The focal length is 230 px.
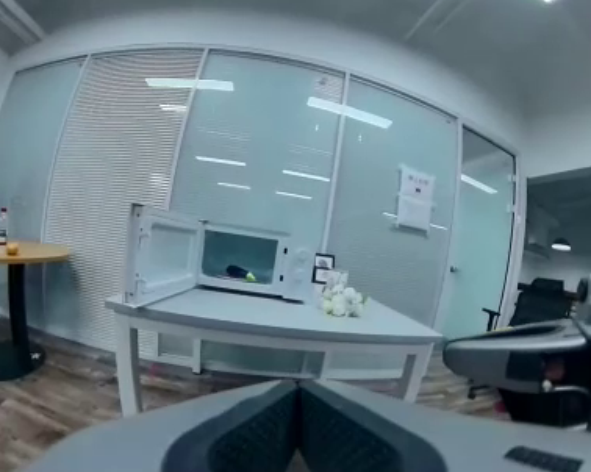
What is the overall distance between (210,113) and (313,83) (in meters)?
0.778

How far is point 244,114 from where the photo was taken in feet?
5.121

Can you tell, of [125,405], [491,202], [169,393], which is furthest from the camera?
[491,202]

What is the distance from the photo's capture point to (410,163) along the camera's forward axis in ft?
5.744

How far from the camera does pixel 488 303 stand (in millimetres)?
1952

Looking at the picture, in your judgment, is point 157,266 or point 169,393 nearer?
point 157,266

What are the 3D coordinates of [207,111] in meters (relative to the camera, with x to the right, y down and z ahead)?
(-0.606, -0.879, 1.524)

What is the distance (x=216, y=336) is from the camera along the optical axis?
1.817ft

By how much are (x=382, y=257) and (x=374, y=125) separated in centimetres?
100.3

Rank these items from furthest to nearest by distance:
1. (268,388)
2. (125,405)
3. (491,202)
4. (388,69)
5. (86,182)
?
(491,202) → (388,69) → (86,182) → (125,405) → (268,388)

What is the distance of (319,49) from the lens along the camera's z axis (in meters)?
1.678

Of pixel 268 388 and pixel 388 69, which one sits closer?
pixel 268 388

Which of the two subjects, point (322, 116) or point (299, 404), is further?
point (322, 116)

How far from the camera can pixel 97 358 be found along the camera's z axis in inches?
48.07

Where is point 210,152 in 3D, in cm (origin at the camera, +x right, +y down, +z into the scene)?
(-56.6, -57.2, 151.9)

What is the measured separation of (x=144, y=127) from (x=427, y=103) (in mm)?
2237

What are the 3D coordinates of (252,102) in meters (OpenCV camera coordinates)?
(-0.298, -0.950, 1.572)

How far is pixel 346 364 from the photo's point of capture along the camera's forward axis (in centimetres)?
158.2

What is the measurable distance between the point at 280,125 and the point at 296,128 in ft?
0.361

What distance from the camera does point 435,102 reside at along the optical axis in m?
1.798

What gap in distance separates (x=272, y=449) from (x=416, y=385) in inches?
31.65

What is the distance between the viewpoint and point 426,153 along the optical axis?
1.782m

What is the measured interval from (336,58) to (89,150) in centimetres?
200.2
